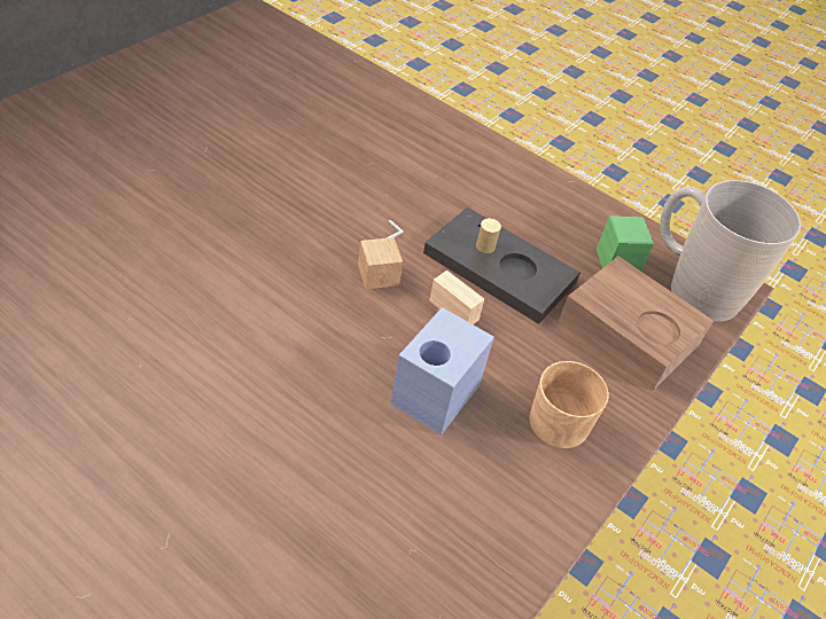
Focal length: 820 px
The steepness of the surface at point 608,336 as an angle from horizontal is 90 deg.
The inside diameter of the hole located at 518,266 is 4 cm.
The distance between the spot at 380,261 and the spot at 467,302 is 9 cm.
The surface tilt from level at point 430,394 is 90 deg.
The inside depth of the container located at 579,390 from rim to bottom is 4 cm.
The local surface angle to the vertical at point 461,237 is 90 deg.
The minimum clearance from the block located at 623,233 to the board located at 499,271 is 3 cm.
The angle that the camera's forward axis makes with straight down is 42 deg.
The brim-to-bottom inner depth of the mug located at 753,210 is 11 cm.
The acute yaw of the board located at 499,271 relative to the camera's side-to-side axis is 37 deg.
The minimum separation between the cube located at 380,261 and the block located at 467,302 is 3 cm.
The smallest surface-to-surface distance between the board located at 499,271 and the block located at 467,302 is 3 cm.
